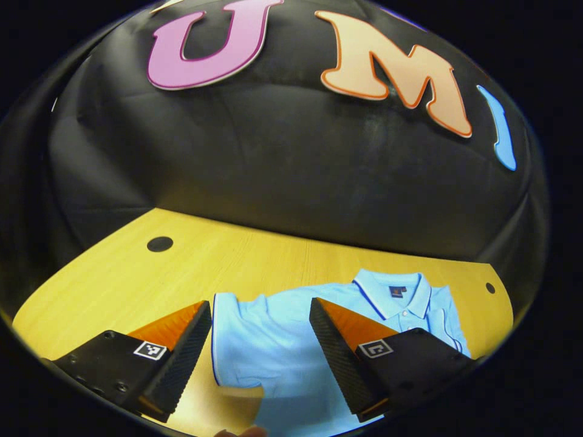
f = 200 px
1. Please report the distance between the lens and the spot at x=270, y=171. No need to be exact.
13 inches
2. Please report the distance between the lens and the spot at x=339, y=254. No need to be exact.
14 inches
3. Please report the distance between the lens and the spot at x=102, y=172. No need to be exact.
12 inches
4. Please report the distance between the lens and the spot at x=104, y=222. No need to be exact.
14 inches
